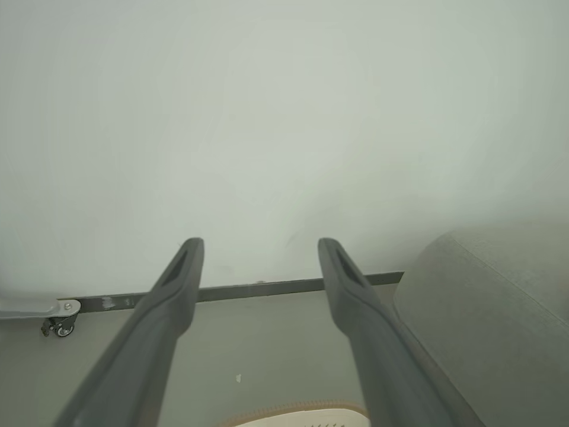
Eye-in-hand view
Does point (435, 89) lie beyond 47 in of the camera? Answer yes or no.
no

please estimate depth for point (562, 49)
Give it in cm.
67.1 cm

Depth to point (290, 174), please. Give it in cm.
65.0 cm

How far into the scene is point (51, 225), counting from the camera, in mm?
542 mm

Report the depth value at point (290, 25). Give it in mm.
500 mm

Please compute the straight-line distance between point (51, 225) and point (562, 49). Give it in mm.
1201 mm

